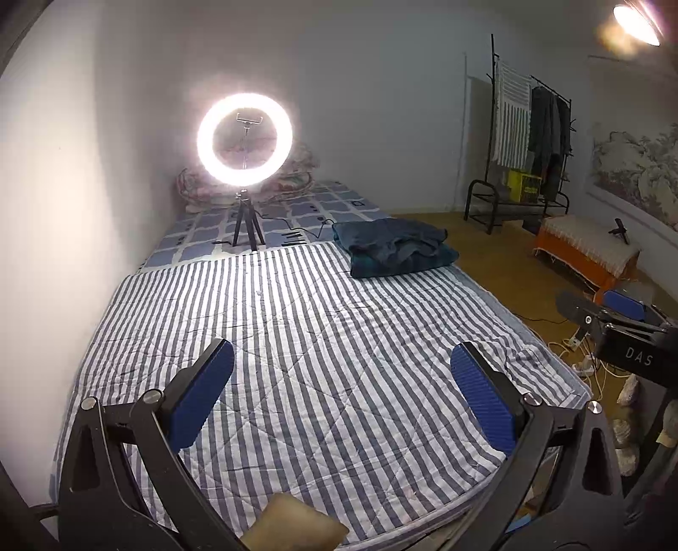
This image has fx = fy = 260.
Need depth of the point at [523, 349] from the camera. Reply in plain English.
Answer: 0.39 m.
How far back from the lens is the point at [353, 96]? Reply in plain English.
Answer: Depth: 1.61 m.
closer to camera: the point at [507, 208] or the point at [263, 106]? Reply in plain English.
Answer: The point at [263, 106] is closer.
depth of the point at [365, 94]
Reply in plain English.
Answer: About 1.62 m from the camera.
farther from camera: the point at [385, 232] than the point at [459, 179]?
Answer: Nope
